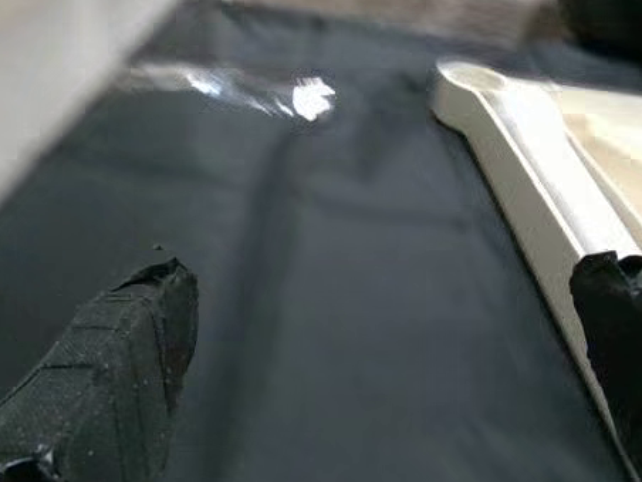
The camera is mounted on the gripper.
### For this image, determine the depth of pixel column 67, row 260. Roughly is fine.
24 cm

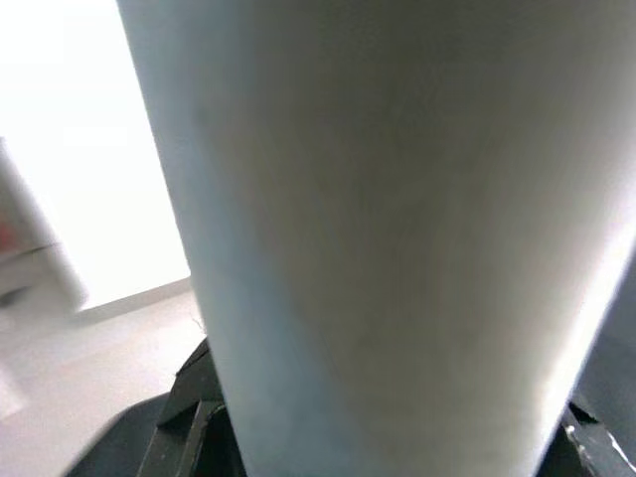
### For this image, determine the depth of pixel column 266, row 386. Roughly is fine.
6 cm

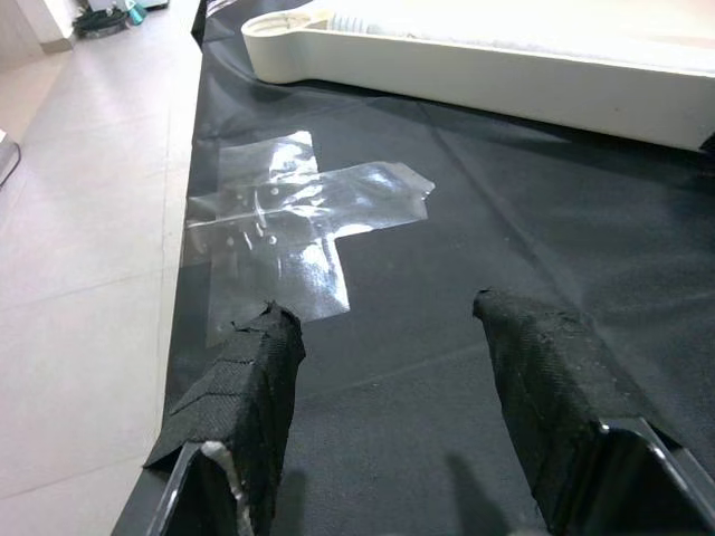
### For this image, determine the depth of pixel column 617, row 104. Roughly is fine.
24 cm

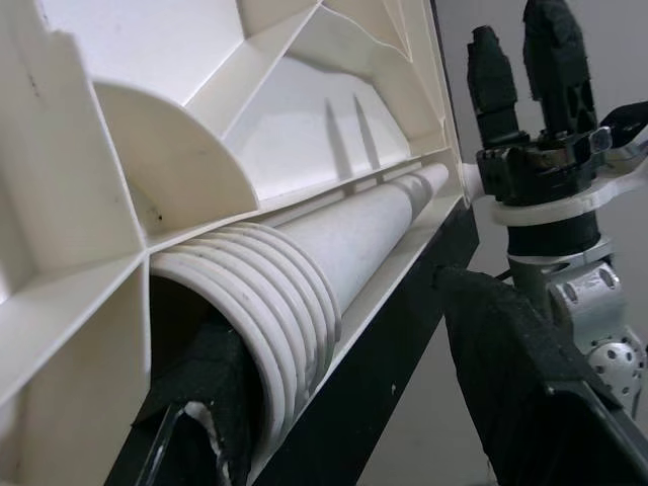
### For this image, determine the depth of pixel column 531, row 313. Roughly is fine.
7 cm

